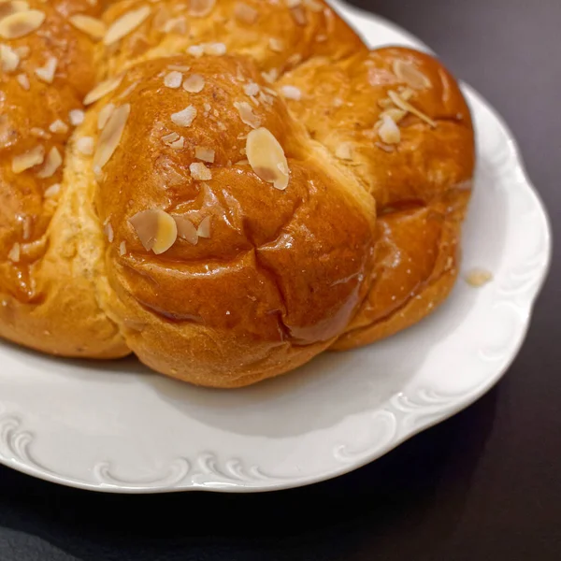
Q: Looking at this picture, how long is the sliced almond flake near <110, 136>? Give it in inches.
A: 0.7 inches.
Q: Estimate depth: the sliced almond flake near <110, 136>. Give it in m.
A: 0.246 meters.
